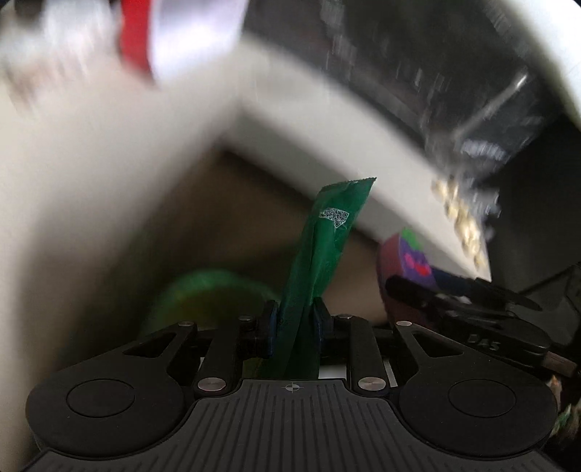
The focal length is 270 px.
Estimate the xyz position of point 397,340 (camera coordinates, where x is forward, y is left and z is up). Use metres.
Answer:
(0.084, -0.037, -0.034)

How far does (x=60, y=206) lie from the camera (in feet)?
0.399

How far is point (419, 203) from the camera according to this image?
316mm

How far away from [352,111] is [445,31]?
0.180m

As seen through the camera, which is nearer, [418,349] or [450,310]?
[418,349]

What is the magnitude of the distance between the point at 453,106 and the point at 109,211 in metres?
0.403

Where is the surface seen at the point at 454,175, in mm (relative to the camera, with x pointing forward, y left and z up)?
(391, -273, 109)

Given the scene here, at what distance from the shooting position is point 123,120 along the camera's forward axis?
0.555 feet

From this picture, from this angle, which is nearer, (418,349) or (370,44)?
(418,349)

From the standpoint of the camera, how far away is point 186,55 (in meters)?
0.224

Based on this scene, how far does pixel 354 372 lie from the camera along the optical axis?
2.54 inches

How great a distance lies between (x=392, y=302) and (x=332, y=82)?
0.314 metres

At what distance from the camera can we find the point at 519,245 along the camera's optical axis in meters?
0.362

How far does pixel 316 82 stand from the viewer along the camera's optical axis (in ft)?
1.094

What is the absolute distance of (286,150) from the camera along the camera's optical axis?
0.263 metres

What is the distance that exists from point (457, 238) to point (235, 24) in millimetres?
423

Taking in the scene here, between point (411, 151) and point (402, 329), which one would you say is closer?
point (402, 329)
